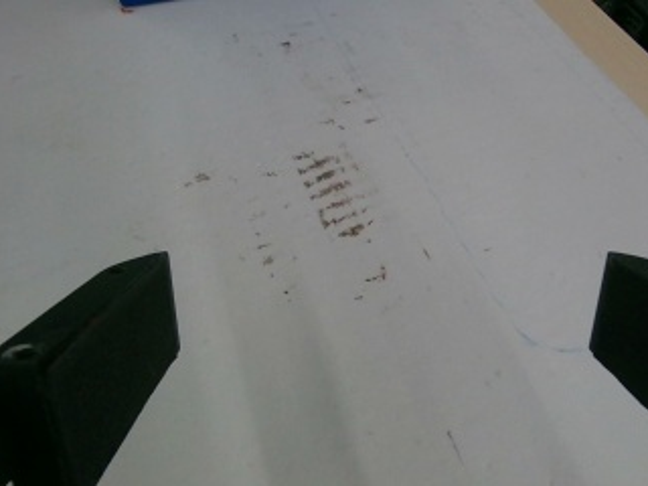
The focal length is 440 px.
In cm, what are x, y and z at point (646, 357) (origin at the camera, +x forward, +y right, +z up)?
(7.9, 6.0, -2.1)

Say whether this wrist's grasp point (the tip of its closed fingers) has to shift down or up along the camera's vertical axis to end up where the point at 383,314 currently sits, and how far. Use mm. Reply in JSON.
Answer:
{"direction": "down", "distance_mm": 34}

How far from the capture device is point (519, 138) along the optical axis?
32.0cm

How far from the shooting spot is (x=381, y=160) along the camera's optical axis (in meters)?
0.302

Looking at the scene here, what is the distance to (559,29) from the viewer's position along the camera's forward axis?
15.32 inches

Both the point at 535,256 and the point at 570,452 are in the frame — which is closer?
the point at 570,452

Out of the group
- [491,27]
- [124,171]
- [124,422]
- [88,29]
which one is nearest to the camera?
[124,422]

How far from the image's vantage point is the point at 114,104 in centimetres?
31.6

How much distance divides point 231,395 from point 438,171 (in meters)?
0.194

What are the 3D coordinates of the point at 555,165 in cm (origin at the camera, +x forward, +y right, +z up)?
(30.9, 16.7, 5.6)

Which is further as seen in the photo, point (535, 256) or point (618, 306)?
point (535, 256)

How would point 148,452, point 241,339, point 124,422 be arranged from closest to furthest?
point 124,422
point 148,452
point 241,339

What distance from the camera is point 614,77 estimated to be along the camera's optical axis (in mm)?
367

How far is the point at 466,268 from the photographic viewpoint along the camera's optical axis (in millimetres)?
265

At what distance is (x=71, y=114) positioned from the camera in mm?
309

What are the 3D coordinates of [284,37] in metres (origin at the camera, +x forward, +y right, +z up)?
(0.361, -0.032, 0.168)

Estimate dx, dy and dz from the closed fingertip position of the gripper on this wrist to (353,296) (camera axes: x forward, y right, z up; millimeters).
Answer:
(141, 3, -24)

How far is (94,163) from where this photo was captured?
0.952 feet

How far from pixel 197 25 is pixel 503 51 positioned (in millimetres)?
257

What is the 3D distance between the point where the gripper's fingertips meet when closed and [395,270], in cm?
15.3

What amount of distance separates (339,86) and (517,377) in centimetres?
23.8

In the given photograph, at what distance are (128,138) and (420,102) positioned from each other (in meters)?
0.211

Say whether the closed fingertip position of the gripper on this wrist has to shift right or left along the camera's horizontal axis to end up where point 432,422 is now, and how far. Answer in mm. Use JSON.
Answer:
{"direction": "right", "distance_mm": 41}

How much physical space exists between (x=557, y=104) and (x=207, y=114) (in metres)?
0.270

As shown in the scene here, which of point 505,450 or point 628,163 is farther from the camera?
point 628,163

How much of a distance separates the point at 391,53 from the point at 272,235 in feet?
0.640

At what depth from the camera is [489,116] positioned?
12.94 inches
